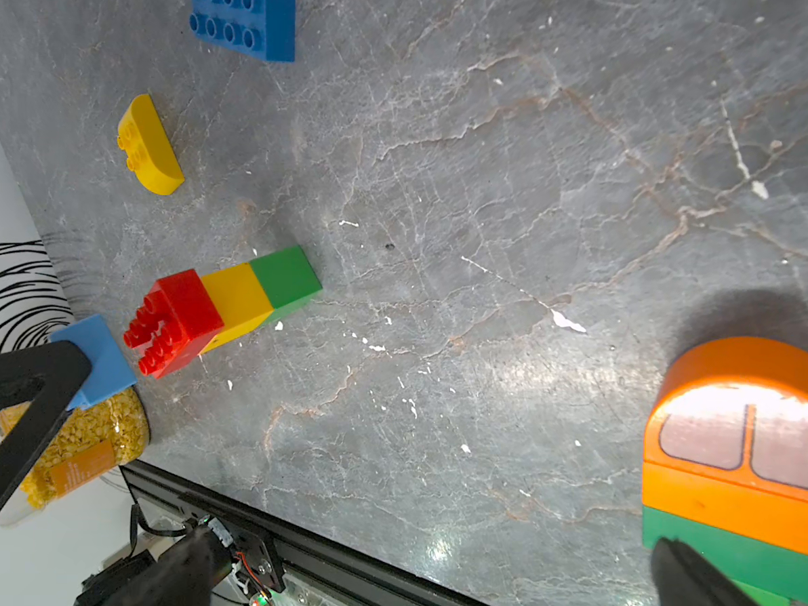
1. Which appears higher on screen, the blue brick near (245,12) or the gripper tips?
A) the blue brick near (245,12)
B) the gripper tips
A) the blue brick near (245,12)
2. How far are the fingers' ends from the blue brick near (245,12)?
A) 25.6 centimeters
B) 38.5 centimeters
A) 25.6 centimeters
